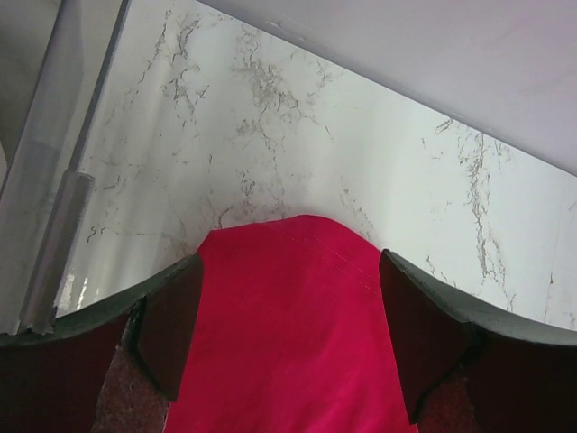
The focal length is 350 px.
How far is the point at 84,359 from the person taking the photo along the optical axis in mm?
65

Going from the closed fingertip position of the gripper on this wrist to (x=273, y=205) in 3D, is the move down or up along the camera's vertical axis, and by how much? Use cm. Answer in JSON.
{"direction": "up", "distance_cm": 2.5}

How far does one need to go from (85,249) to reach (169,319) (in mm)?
80

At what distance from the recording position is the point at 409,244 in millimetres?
229

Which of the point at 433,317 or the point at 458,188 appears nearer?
the point at 433,317

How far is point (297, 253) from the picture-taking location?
191mm

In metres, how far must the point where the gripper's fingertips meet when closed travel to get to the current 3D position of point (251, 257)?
0.038

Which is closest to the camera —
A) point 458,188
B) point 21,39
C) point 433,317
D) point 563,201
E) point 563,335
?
point 563,335

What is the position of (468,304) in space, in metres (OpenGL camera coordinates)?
(0.044, -0.022, -0.089)

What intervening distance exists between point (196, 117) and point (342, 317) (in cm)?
13.6

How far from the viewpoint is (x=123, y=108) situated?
0.167 metres

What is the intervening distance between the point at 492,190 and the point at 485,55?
114 millimetres

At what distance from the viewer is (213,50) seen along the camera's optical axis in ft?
0.599

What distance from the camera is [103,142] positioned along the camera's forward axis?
0.163m

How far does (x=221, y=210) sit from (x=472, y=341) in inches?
5.42

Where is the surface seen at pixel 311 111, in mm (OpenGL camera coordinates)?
(10, 61, -203)

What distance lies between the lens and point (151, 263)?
0.171 m

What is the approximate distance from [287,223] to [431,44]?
11.7 cm

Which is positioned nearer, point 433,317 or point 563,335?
point 563,335

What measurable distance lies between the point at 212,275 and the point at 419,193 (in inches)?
5.62

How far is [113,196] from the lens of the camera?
165 mm

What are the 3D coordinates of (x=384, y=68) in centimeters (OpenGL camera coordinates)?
(5.4, 8.9, -20.9)

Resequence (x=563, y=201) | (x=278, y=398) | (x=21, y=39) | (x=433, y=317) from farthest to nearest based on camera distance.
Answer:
(x=563, y=201) > (x=278, y=398) > (x=21, y=39) > (x=433, y=317)

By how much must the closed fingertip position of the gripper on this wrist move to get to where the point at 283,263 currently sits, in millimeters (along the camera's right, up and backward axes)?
(-4, -6, -40)

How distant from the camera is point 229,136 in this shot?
7.31 inches

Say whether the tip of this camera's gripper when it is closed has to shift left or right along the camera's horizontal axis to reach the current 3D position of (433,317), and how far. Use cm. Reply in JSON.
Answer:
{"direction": "right", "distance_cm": 3.8}

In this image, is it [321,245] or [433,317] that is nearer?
[433,317]
